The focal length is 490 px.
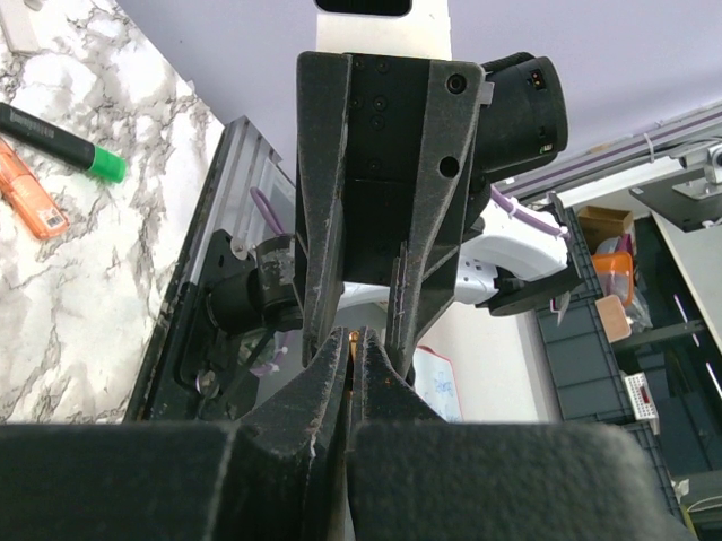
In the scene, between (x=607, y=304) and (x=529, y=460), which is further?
(x=607, y=304)

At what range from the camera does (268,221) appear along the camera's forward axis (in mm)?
693

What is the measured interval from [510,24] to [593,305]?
6.943 feet

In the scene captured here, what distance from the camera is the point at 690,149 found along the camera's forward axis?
2.224ft

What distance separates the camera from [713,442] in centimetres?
234.8

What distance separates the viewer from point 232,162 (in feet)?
2.154

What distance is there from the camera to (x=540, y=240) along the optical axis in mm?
458

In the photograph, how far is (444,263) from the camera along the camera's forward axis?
21.3cm

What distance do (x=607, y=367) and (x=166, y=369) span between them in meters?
2.280

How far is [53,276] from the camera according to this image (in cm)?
39.0

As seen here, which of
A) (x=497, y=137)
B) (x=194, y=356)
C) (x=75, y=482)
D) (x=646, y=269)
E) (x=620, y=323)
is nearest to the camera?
(x=75, y=482)

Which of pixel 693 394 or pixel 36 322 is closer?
pixel 36 322

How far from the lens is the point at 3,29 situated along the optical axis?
41.5 centimetres

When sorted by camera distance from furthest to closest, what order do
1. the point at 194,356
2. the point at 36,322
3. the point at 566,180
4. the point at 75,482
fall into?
the point at 566,180, the point at 194,356, the point at 36,322, the point at 75,482

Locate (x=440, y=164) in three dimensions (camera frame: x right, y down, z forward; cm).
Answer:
(3.1, -4.1, 18.9)

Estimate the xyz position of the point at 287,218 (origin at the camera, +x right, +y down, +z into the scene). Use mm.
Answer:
(-110, -78, 745)

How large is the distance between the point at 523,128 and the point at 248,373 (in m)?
0.411

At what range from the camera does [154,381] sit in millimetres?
442

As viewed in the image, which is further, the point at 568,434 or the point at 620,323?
the point at 620,323

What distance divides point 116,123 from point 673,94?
2.300 feet

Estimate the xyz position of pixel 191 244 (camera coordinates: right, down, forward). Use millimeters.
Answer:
(-185, -28, 543)

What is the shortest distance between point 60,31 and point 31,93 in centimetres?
9.0

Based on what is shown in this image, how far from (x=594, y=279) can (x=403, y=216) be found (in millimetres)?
2540
